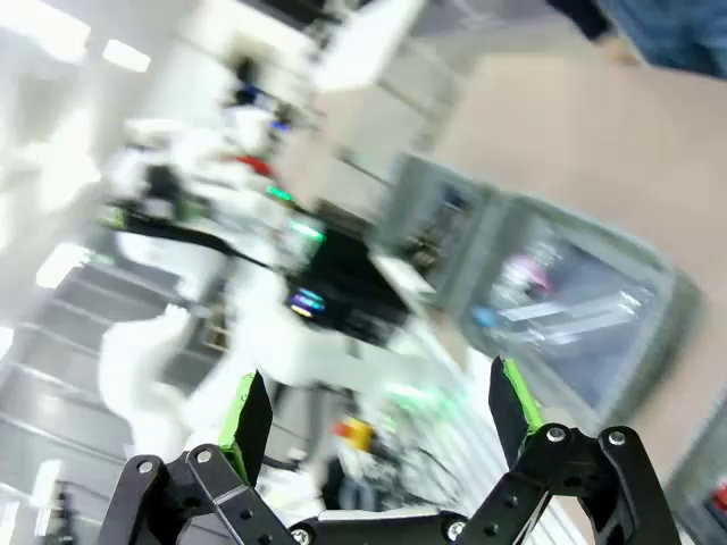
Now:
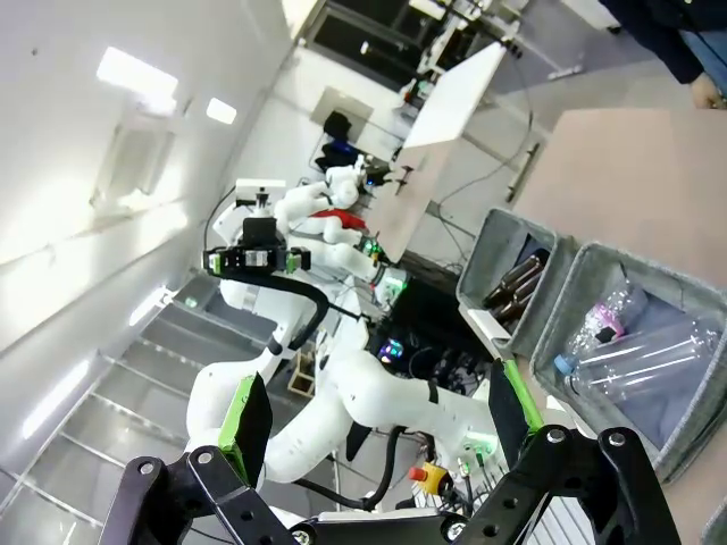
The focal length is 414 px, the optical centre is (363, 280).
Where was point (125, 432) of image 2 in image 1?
[52, 401]
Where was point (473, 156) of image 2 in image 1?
[387, 103]
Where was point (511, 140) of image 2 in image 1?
[428, 88]
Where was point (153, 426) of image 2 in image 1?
[80, 393]
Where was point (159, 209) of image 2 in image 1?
[68, 163]
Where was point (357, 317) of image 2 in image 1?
[273, 269]
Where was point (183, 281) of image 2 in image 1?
[97, 238]
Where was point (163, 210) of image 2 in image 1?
[72, 164]
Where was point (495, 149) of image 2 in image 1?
[411, 97]
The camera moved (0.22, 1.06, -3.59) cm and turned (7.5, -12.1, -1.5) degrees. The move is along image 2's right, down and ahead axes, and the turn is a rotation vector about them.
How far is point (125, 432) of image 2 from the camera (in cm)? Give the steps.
Same point in image 1: (52, 401)
Lens distortion: too large to triangulate
Estimated depth ≈ 296.1 cm
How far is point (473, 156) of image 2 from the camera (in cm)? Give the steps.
Same point in image 1: (387, 103)
Lens distortion: too large to triangulate
Estimated depth ≈ 193.4 cm
